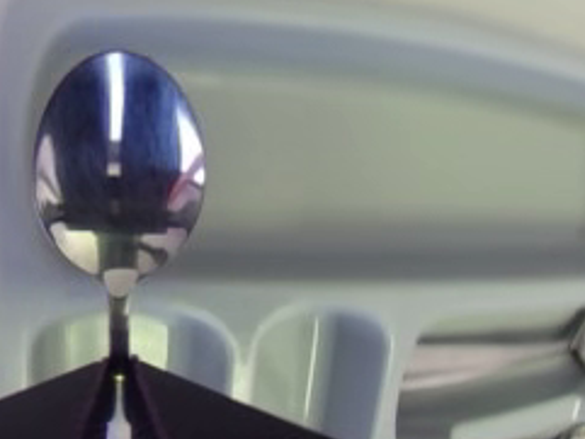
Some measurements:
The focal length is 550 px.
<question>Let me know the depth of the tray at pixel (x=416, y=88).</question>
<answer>0.216 meters</answer>
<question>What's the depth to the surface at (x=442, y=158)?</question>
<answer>0.228 meters</answer>
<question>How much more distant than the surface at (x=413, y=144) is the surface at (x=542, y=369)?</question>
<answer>0.039 meters</answer>
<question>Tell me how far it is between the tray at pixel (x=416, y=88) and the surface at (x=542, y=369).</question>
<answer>0.157 meters</answer>
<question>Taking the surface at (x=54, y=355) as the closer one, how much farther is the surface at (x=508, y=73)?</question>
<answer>0.047 meters</answer>
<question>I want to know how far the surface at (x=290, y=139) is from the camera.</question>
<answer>0.200 meters</answer>
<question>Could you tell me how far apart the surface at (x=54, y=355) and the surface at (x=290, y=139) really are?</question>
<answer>0.110 meters</answer>
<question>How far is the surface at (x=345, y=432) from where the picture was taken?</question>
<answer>0.181 meters</answer>
